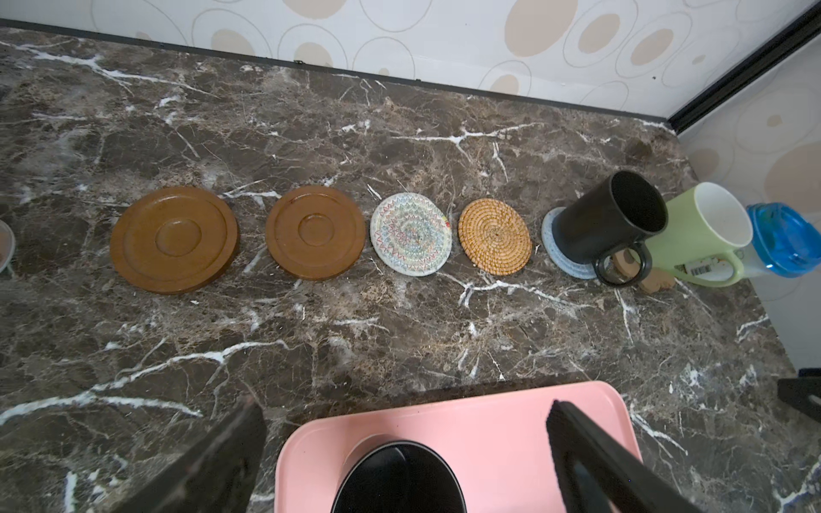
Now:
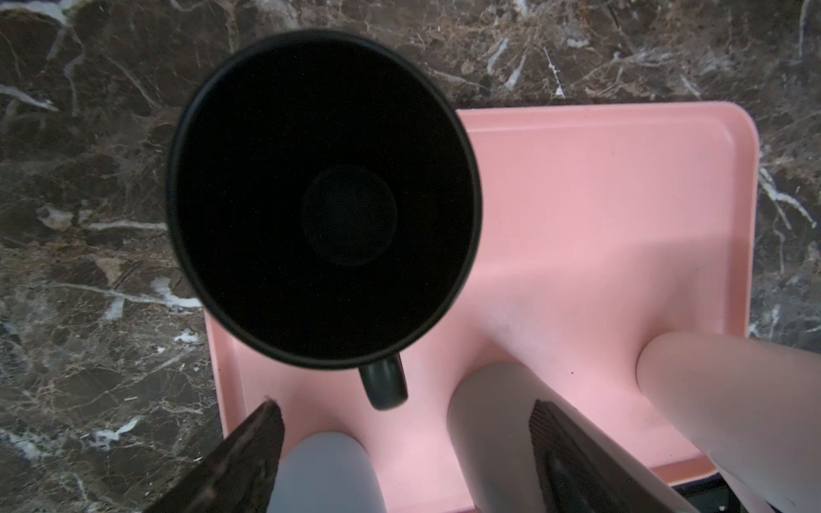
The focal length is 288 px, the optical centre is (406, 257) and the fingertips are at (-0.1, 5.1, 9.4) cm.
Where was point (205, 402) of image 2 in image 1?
out of view
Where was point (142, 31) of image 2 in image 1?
[264, 363]
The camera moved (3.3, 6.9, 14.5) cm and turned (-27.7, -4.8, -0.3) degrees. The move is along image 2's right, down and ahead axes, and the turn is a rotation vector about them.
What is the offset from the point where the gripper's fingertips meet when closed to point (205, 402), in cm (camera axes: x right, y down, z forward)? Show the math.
Same point in image 1: out of view, so can't triangulate
Depth by eye ≈ 18.2 cm
Right of the camera ≈ -12.7 cm
Down from the camera ≈ 8.6 cm
Offset = (right, down, depth) − fingertips = (-12.7, 8.6, 18.2) − (-0.1, 5.1, 9.4) = (-12.6, 3.5, 8.8) cm
Would the fingertips close on that exact spot? no
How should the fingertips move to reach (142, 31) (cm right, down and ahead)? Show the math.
Same point in image 1: (264, 363)
Lens distortion: small, but non-square pixels can throw off triangulation
Depth by eye ≈ 16.0 cm
Right of the camera ≈ -14.7 cm
Down from the camera ≈ -11.8 cm
Offset = (right, down, depth) − fingertips = (-14.7, -11.8, 16.0) − (-0.1, 5.1, 9.4) = (-14.6, -16.9, 6.6) cm
Would the fingertips close on that exact spot? no
